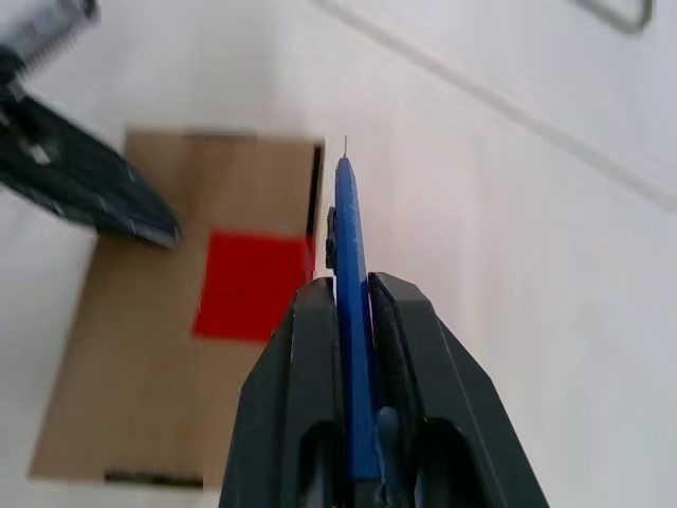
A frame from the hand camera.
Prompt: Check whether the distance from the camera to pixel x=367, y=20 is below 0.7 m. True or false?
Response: True.

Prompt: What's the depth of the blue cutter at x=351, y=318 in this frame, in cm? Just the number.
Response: 7.9

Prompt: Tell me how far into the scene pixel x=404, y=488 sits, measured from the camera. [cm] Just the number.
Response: 6.2

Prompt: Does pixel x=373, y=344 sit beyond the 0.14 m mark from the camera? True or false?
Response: False.

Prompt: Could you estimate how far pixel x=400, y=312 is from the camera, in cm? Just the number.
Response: 7.2

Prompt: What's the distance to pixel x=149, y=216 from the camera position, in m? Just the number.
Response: 0.142

